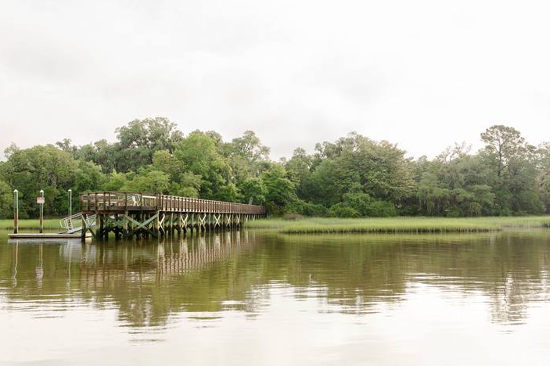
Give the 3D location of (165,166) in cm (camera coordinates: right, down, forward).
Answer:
(-1412, -206, 7011)

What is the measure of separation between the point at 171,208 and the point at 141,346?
3022 cm

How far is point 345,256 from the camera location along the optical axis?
22.5 metres

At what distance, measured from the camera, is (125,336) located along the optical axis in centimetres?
820

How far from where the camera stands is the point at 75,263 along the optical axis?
19.7m

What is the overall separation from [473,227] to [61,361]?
42254 millimetres

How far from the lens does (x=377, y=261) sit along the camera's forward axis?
66.6 feet

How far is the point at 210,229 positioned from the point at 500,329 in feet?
136

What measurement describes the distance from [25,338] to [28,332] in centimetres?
35

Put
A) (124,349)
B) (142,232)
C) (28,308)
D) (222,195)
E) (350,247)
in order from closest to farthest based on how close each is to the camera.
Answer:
(124,349)
(28,308)
(350,247)
(142,232)
(222,195)

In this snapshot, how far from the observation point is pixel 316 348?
773cm

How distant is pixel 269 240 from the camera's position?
115ft

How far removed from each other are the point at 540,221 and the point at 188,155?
141ft

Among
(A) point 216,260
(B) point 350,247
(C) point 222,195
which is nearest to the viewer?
(A) point 216,260

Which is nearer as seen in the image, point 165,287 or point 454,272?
point 165,287

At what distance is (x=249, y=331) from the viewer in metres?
8.62

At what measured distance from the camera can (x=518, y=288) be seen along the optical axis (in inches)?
531

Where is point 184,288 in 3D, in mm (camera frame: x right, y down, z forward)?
(-2223, 2577, 13366)

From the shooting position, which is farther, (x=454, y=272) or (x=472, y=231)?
(x=472, y=231)

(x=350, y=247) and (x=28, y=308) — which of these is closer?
(x=28, y=308)

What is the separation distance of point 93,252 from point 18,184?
59.0 metres

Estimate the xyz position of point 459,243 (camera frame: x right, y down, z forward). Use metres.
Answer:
(10.16, 3.34, 30.29)

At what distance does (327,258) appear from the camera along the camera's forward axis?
70.4 ft
